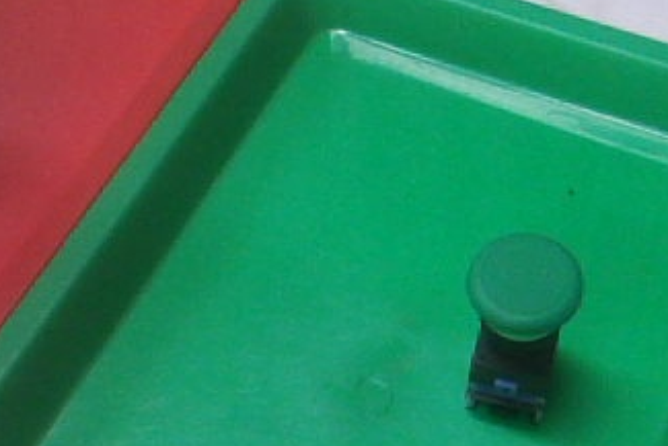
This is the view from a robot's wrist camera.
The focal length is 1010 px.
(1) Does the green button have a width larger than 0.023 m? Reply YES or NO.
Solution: YES
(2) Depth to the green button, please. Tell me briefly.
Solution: That's 0.328 m.
